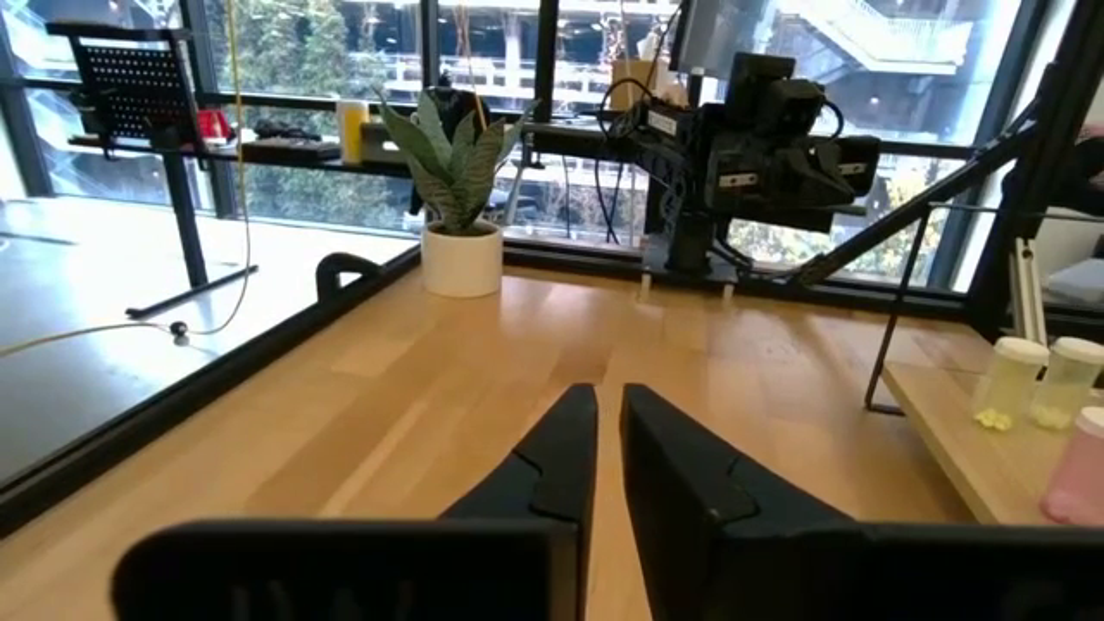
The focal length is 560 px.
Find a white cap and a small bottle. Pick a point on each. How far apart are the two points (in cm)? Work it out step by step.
White cap: pixel (1022, 351), depth ~ 35.9 cm
Small bottle: pixel (1006, 387), depth ~ 37.1 cm
Gap across the image ~ 2.5 cm
Depth gap = 37.1 - 35.9 = 1.2 cm
Distance = sqrt(gap across the image**2 + depth gap**2) = sqrt(2.5**2 + 1.2**2) = 2.8 cm
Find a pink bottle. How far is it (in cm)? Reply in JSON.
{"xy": [1075, 492], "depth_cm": 29.4}
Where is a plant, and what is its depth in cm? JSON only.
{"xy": [454, 166], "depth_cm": 63.1}
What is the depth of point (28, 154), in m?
3.06
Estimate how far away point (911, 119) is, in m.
2.95
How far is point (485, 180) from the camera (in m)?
0.65
